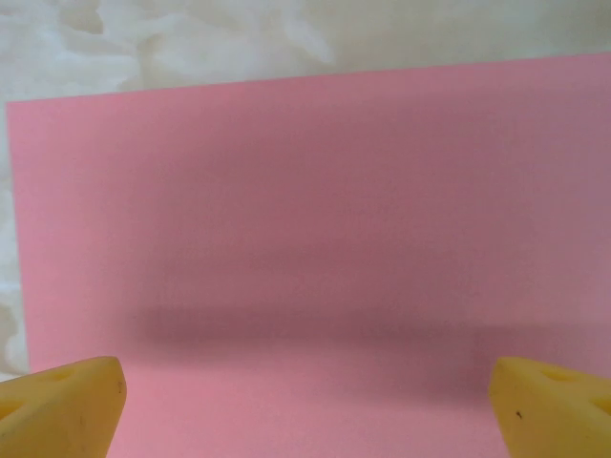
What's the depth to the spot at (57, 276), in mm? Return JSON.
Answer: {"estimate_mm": 117}
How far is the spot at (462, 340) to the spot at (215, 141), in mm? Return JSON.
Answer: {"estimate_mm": 92}
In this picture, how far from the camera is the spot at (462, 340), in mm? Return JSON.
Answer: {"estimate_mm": 108}
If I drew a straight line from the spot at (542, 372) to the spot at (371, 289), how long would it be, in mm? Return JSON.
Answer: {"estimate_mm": 45}
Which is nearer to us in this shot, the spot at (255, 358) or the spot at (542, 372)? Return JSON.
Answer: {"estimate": "spot at (542, 372)"}
